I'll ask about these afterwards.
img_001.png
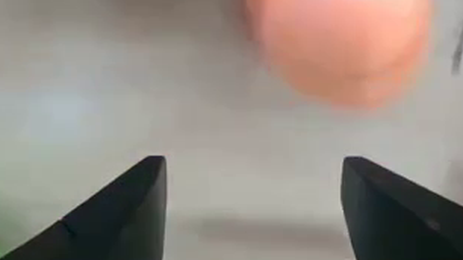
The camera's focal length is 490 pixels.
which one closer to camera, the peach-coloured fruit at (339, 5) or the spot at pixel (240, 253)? The peach-coloured fruit at (339, 5).
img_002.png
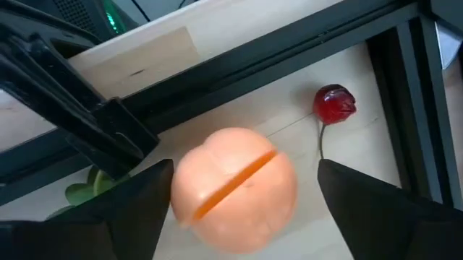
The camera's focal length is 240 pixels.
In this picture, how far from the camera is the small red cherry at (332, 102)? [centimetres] 11.8 cm.
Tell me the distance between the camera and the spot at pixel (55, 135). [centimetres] 9.5 cm.
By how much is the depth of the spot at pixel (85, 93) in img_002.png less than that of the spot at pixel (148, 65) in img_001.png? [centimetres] 8.0 cm.
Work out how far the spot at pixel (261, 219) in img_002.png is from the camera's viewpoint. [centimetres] 9.5 cm.
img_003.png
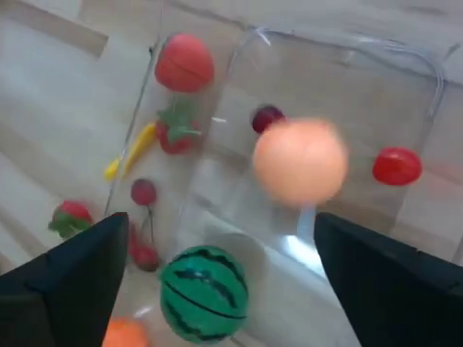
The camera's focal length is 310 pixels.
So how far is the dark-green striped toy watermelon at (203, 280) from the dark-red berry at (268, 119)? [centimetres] 11.4 cm.
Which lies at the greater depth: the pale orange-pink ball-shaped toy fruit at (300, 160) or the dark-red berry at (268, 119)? The dark-red berry.
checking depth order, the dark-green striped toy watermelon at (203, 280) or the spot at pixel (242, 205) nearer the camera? The dark-green striped toy watermelon at (203, 280).
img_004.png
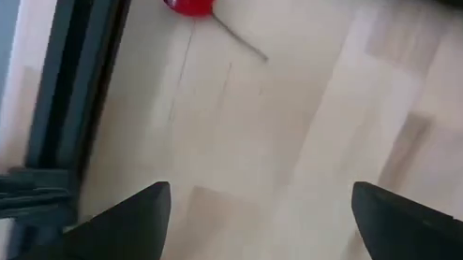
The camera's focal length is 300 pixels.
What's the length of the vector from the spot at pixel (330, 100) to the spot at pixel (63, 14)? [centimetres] 11.8 cm.
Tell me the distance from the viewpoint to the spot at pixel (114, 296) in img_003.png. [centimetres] 8.9 cm.
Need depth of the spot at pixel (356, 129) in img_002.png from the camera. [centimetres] 13.8 cm.
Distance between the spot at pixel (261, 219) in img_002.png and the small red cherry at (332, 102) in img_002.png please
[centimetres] 6.7 cm.
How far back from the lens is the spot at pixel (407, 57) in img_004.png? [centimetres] 14.1 cm.
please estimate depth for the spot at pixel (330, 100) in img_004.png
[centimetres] 14.5 cm.
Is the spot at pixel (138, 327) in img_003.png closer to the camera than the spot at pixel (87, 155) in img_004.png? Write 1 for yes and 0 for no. 0
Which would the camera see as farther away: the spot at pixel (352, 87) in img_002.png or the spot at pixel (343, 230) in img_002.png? The spot at pixel (352, 87) in img_002.png.
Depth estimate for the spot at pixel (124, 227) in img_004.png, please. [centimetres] 7.1 cm.
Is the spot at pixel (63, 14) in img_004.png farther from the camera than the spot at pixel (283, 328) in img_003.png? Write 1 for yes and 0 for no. 0
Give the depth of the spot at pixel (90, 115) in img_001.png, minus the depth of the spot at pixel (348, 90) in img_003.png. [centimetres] -5.7 cm.
